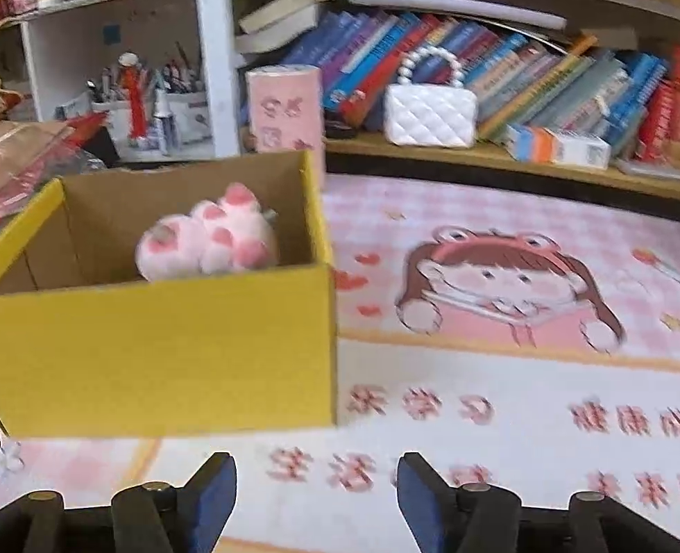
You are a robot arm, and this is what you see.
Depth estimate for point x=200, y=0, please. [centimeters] Its depth is about 64.2 centimeters.
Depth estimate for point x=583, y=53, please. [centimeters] Its depth is about 67.0 centimeters.
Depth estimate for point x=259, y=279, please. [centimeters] Its depth is about 26.4 centimeters.
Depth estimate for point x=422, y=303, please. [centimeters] Its depth is about 45.5 centimeters.
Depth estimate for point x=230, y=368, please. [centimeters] Its depth is about 29.2 centimeters.
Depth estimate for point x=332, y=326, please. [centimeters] Its depth is about 28.5 centimeters.
